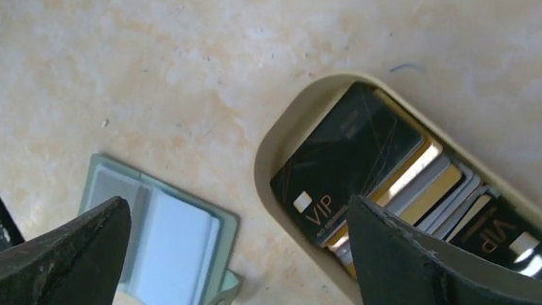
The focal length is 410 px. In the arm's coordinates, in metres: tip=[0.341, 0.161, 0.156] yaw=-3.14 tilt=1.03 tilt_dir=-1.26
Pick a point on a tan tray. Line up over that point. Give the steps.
Tan tray: at (315, 100)
Spot straight below the gripper: (321, 196)
Error right in the image: about -0.004 m
Error up in the image: about 0.057 m
Image right, in the arm's axes = (cos(yaw), sin(yaw)) = (cos(-3.14), sin(-3.14)) = (-1.000, -0.002)
Image up, in the arm's axes = (-sin(yaw), cos(yaw)) = (0.002, -1.000)
Move = error right * image right + error up * image up = -0.004 * (-1.000, -0.002) + 0.057 * (0.002, -1.000) = (0.004, -0.057) m
Target = tip + move = (0.341, 0.161) + (0.004, -0.057) = (0.345, 0.104) m
Length of the move = sqrt(0.004^2 + (-0.057)^2) = 0.057 m
Lined up to begin with (within 0.02 m)? 0.057 >= 0.02, so no
